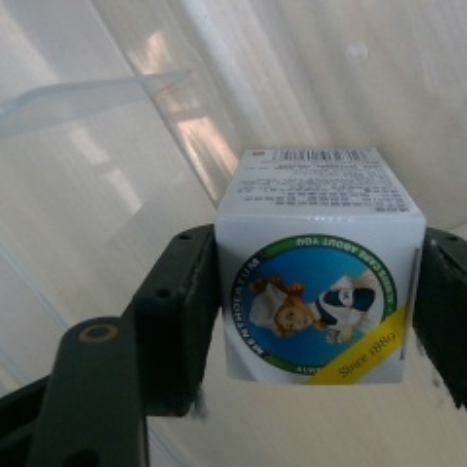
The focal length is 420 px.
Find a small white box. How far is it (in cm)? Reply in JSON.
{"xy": [318, 242], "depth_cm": 7.9}
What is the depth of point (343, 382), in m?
0.088
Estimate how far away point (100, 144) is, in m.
0.154
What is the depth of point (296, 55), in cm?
13.9
